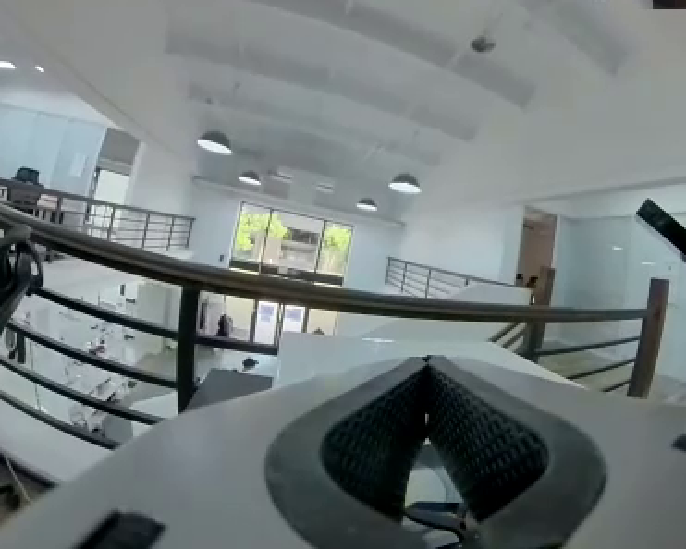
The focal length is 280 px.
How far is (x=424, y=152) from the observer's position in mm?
5671

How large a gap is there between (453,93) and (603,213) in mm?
3390

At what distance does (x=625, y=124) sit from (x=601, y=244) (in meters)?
2.644

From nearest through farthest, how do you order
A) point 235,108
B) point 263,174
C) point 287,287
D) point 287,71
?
point 287,287 < point 287,71 < point 235,108 < point 263,174

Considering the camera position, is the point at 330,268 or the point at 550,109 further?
the point at 330,268

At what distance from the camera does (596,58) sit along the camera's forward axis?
1.557 metres

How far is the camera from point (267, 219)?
7.228 meters

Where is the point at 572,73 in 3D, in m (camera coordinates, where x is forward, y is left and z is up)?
(2.132, -2.782, 2.533)

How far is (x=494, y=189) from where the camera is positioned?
3822 mm

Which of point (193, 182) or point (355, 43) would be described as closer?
point (355, 43)

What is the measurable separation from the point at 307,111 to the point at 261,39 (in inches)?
70.88

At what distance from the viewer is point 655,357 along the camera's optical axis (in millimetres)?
1482

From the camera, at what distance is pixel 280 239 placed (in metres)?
7.351

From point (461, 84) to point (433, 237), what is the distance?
3.569m

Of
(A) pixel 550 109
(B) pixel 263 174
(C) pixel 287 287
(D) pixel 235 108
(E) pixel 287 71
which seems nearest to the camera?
(C) pixel 287 287

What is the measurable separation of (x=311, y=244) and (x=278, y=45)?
15.467 feet

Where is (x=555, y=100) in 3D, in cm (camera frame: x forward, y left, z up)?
(253.9, -276.8, 232.0)

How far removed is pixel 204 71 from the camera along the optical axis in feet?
13.823

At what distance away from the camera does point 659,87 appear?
3.870 ft

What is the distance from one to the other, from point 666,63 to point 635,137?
36.42 inches

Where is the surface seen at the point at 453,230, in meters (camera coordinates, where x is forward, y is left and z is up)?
(5.447, -2.279, 0.890)

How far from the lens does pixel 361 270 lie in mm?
7664
